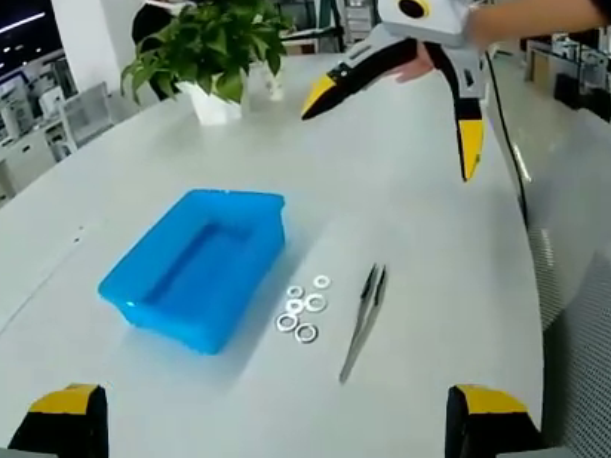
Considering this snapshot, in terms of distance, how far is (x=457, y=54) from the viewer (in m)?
0.219

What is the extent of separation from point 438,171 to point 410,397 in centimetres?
33.1

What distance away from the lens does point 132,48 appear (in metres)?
2.405

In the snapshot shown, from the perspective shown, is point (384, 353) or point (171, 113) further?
point (171, 113)

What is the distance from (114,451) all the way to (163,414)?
2.13 inches

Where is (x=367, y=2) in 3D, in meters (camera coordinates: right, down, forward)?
(1.231, -4.158, 4.559)

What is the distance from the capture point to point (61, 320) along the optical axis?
0.264 metres

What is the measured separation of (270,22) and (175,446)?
2.364 ft

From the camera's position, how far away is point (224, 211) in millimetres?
347

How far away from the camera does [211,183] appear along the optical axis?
1.524 feet

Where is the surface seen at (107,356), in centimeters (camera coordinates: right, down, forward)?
(-18.1, 11.7, 22.9)

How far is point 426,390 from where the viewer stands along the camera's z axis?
0.189 metres

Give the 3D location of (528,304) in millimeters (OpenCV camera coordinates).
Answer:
(208, 64, 229)

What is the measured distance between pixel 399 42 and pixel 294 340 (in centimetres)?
28.0

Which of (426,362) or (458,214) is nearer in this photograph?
(426,362)

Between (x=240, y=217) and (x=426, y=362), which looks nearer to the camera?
(x=426, y=362)

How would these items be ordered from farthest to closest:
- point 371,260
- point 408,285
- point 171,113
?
point 171,113, point 371,260, point 408,285

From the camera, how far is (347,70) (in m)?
0.268

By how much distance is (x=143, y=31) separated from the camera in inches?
43.81

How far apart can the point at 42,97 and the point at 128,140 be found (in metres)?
2.924

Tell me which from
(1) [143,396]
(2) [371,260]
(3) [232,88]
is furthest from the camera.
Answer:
(3) [232,88]

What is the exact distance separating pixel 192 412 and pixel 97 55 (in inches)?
138.37

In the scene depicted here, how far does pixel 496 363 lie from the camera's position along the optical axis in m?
0.194
